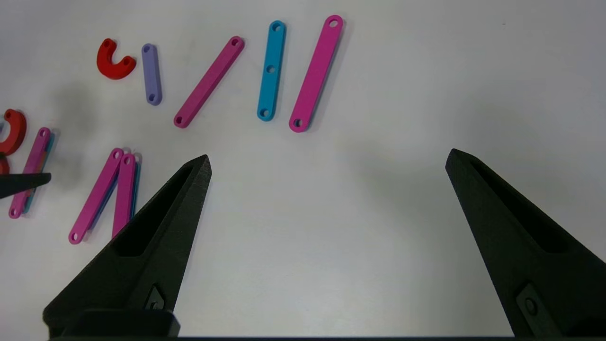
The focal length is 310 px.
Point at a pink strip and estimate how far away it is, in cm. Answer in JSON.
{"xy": [226, 58], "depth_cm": 36.0}
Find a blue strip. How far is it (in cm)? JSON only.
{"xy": [276, 37], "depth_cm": 34.5}
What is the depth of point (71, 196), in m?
0.40
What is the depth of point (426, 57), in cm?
30.1
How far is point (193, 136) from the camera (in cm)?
36.3
